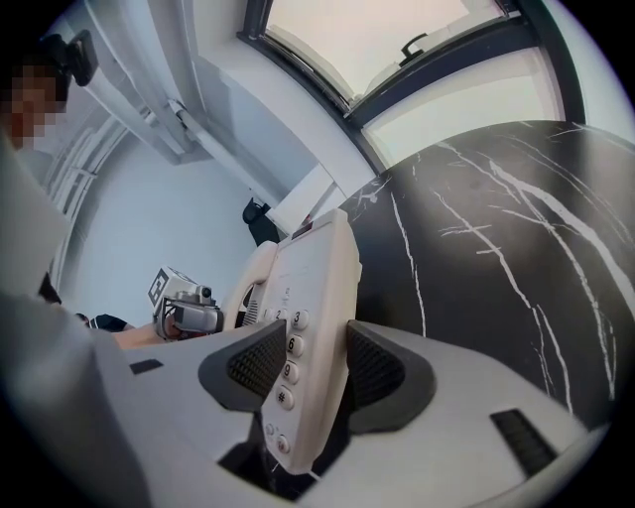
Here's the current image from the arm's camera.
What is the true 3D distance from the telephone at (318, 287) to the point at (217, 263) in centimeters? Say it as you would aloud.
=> One hundred seventy-five centimetres
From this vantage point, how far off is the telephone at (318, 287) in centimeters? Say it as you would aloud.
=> Eleven centimetres
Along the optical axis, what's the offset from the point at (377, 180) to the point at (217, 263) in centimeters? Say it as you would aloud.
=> One hundred ten centimetres
